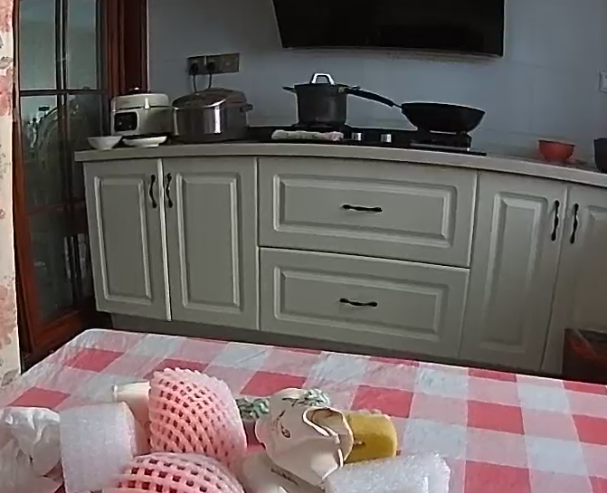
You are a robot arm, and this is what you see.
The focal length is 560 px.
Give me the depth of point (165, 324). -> 2.19 meters
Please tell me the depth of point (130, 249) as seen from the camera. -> 2.15 meters
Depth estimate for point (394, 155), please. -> 1.76 meters
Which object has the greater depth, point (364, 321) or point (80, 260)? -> point (80, 260)
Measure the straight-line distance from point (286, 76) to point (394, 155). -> 0.82 meters
